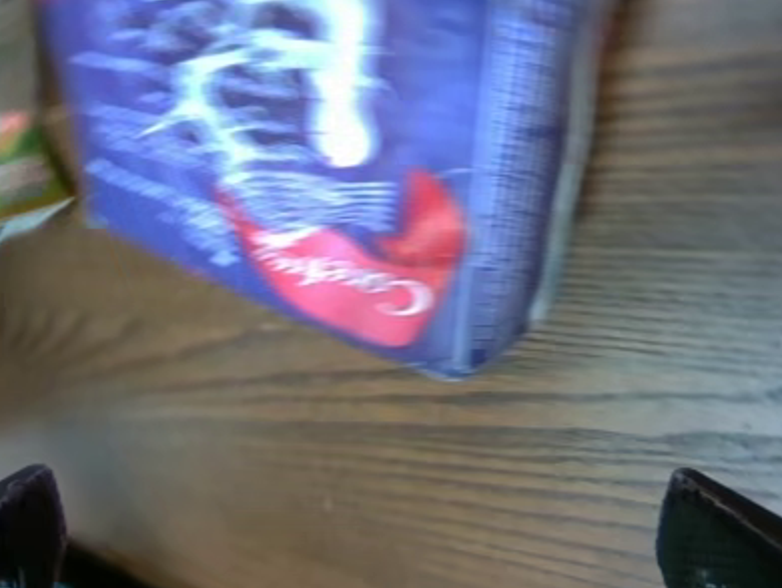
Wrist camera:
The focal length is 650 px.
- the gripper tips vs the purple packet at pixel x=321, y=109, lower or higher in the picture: lower
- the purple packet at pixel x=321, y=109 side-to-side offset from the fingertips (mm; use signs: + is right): -6
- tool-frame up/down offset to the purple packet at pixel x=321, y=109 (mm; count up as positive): 49
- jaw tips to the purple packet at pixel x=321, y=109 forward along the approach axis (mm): 42
